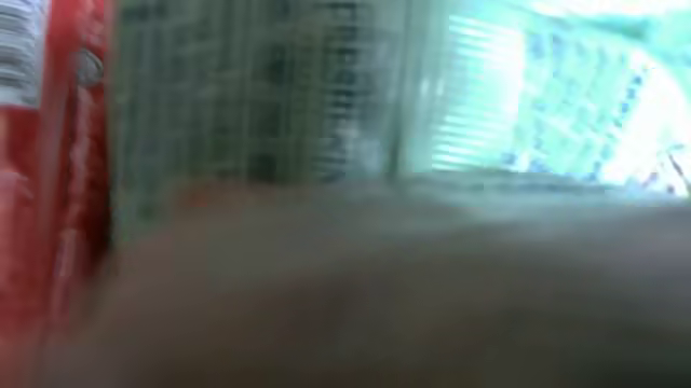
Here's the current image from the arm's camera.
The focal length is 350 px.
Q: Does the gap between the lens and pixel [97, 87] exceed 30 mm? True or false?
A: true
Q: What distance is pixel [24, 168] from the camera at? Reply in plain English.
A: Looking through the camera, pixel [24, 168] is about 81 mm away.
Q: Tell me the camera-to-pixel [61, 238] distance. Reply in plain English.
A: From the viewpoint of this photo, pixel [61, 238] is 85 mm away.
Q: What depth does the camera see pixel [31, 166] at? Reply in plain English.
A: The depth of pixel [31, 166] is 81 mm.
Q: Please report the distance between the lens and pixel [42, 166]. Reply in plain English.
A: Relative to the camera, pixel [42, 166] sits at a depth of 82 mm.
